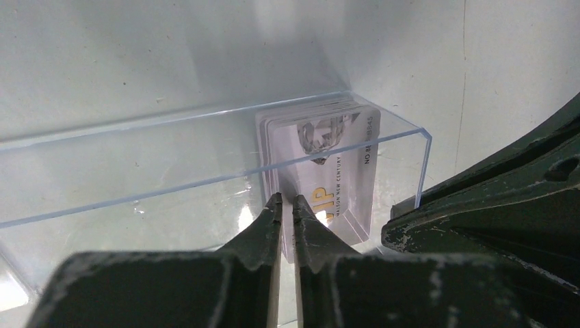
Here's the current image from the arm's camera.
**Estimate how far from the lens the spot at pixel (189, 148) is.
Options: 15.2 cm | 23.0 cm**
15.2 cm

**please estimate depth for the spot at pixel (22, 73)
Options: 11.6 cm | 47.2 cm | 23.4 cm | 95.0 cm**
11.6 cm

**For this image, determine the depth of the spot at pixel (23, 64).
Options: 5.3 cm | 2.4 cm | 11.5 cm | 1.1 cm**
11.5 cm

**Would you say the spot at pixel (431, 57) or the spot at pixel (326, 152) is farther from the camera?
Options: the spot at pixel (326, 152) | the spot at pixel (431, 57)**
the spot at pixel (431, 57)

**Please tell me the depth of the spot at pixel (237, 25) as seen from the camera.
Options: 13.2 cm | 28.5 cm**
13.2 cm

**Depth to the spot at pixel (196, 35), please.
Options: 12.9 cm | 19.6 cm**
12.9 cm

